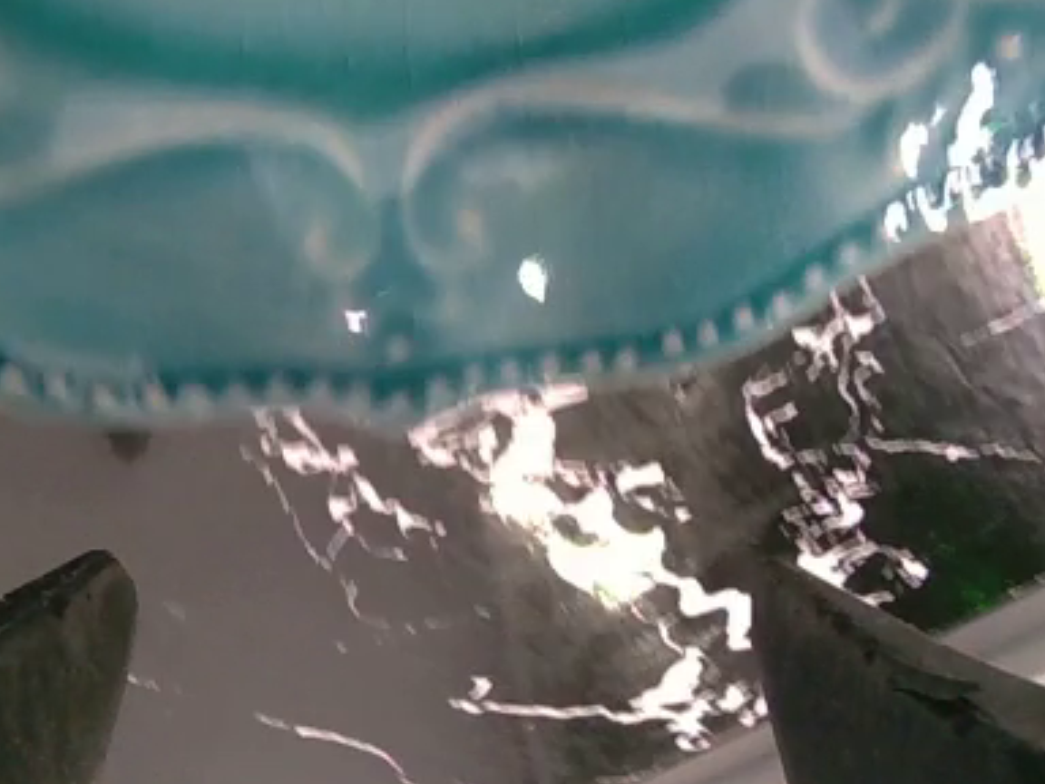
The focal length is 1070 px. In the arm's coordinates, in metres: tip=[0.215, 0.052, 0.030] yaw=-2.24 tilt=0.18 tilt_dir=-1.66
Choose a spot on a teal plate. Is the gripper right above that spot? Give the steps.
Teal plate: pixel (115, 99)
Going straight down, the gripper lands at: (427, 465)
Offset right in the picture: about -0.034 m
Offset up in the picture: about 0.064 m
Picture right, in the arm's axes = (cos(yaw), sin(yaw)) = (cos(-2.24), sin(-2.24)) = (-0.620, -0.784)
Picture up, in the arm's axes = (-sin(yaw), cos(yaw)) = (0.784, -0.620)
Move = offset right * picture right + offset up * picture up = -0.034 * (-0.620, -0.784) + 0.064 * (0.784, -0.620) = (0.071, -0.013) m
New position = tip + move = (0.215, 0.052) + (0.071, -0.013) = (0.286, 0.039) m
Distance to move = sqrt(0.071^2 + (-0.013)^2) = 0.072 m
Lined up (within 0.02 m)? 0.072 >= 0.02, so no
